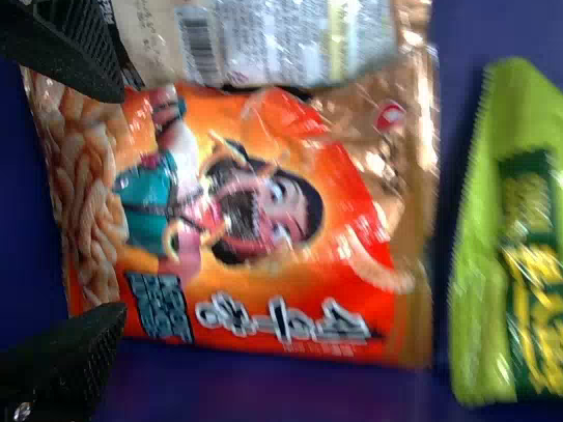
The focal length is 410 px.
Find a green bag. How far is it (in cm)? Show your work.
Pixel: (532, 307)
Opposite edges: (531, 65), (531, 399)
Size in pixels = 399 - 65 = 334 px
True size ≈ 15.6 cm
Depth = focal length · true size / size in pixels = 410 · 15.6 / 334 = 19.1 cm
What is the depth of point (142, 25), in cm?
20.6
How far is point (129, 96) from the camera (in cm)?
20.7
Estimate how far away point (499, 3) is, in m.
0.216
